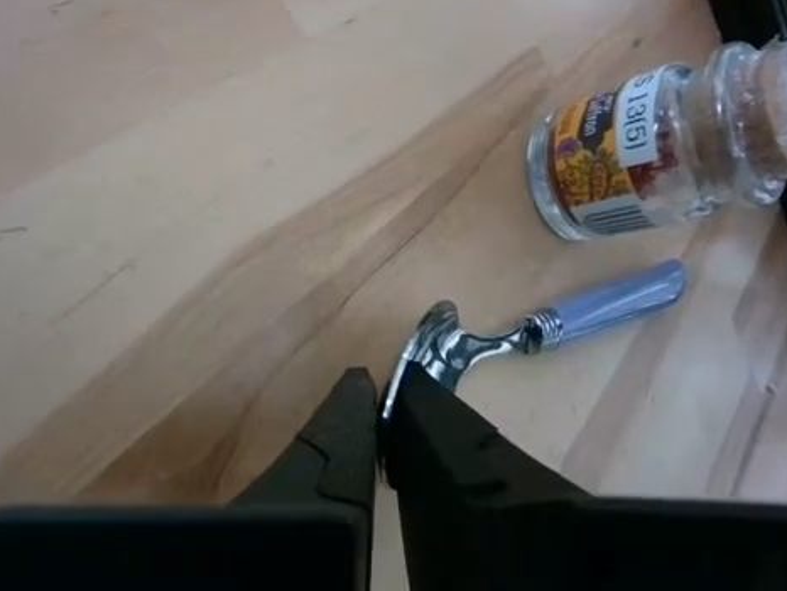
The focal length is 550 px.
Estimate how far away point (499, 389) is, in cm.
14.3
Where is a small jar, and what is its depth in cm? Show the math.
Pixel: (686, 142)
Edges: (656, 70), (704, 214)
Apparent span = √((704 - 656)² + (214 - 70)²) = 152 px
True span ≈ 3.8 cm
Distance = focal length × true span / apparent span = 550 × 3.8 / 152 = 13.8 cm
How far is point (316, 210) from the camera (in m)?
0.117
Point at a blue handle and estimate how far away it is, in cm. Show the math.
Pixel: (642, 294)
Edges: (611, 284), (625, 322)
Apparent span = √((625 - 611)² + (322 - 284)²) = 40 px
True span ≈ 1.3 cm
Distance = focal length × true span / apparent span = 550 × 1.3 / 40 = 17.9 cm
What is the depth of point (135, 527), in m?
0.035
